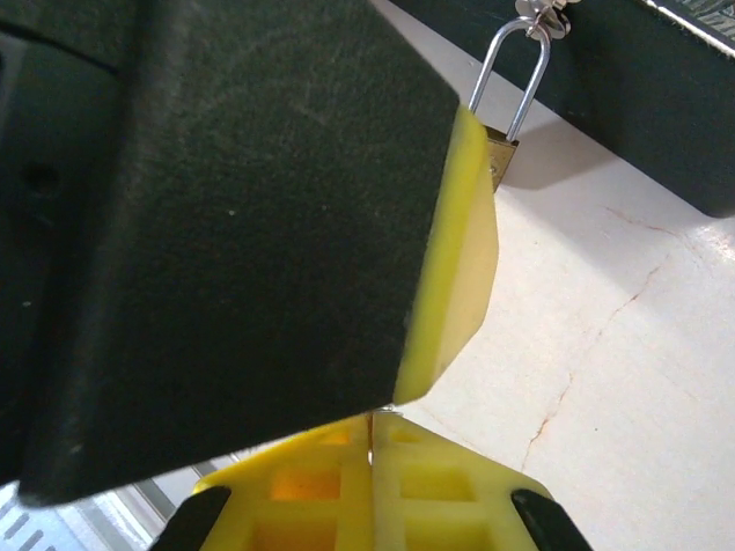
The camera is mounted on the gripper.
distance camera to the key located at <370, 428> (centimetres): 8
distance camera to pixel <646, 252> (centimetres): 21
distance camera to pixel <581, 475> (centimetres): 21
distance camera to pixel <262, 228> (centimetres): 4
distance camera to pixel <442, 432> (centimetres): 22
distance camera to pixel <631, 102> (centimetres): 18
